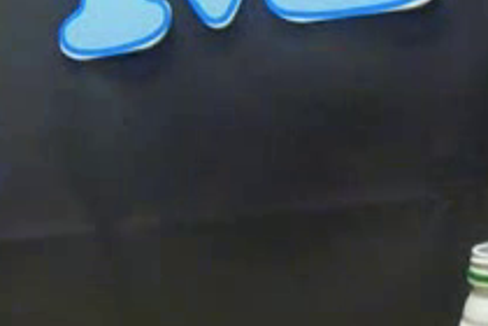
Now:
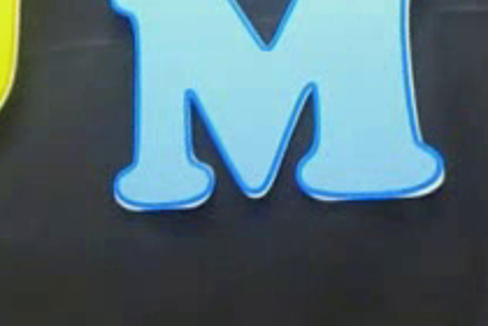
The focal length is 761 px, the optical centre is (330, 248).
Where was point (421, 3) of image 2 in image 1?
out of view
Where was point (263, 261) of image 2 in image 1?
[234, 104]
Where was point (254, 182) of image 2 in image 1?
[217, 10]
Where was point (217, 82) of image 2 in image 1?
out of view
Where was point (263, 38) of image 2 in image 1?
out of view
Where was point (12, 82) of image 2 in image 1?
out of view
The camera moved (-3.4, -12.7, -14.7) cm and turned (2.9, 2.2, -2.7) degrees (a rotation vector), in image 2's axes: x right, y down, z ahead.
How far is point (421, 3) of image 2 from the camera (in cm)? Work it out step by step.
Match in image 1: out of view, so can't triangulate
Estimated depth ≈ 75.2 cm
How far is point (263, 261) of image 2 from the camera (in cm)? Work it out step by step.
Match in image 1: (234, 104)
Lens distortion: too large to triangulate
Estimated depth ≈ 78.9 cm
